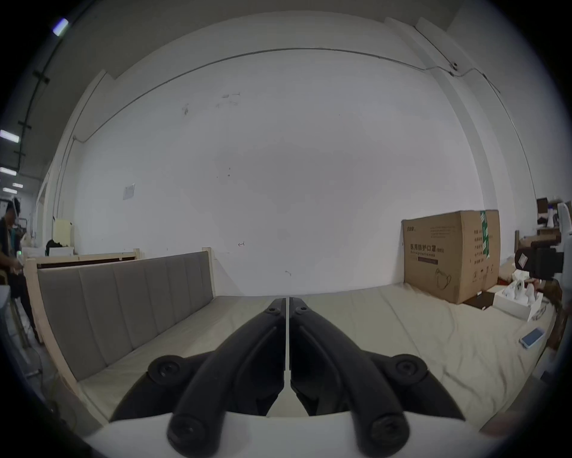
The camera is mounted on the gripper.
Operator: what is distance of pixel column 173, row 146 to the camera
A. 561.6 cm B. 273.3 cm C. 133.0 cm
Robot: C. 133.0 cm
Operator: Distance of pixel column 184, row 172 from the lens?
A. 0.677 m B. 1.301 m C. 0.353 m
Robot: B. 1.301 m
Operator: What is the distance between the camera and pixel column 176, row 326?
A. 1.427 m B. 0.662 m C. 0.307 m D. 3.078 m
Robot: B. 0.662 m
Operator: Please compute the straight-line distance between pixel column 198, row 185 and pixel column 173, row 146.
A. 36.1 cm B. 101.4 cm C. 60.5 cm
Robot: C. 60.5 cm
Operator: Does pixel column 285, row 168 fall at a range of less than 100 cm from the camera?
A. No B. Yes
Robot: A. No
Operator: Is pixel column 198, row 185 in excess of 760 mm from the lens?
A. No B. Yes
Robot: B. Yes
